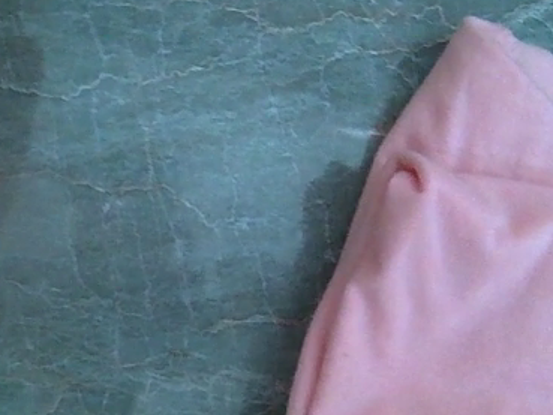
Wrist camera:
1. If I'm looking through this camera, how far away is the spot at <141, 400>?
~0.163 m
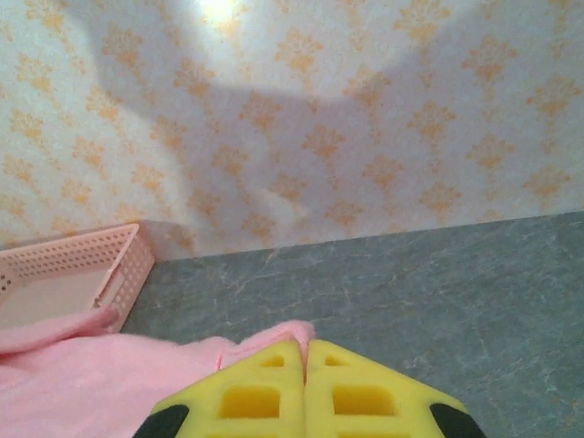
2. If I'm looking through this camera, how far away is the spot at <266, 214>?
~0.630 m
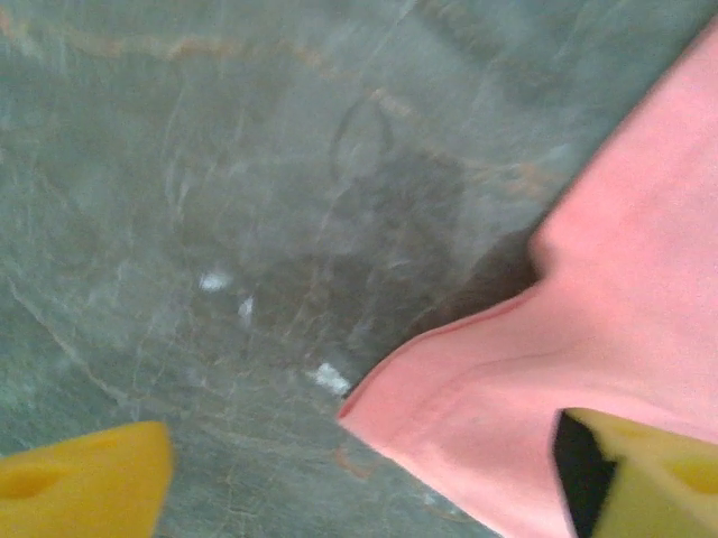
3. If I'm looking through this camera, how far away is the spot at <695, 473>?
~0.068 m
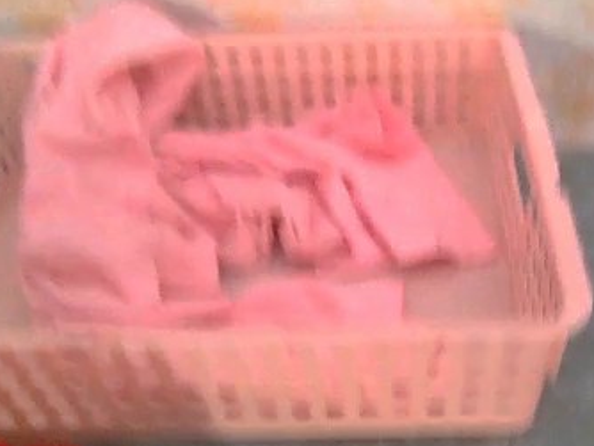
4. If I'm looking through this camera, how far away is the spot at <491, 350>?
~0.255 m
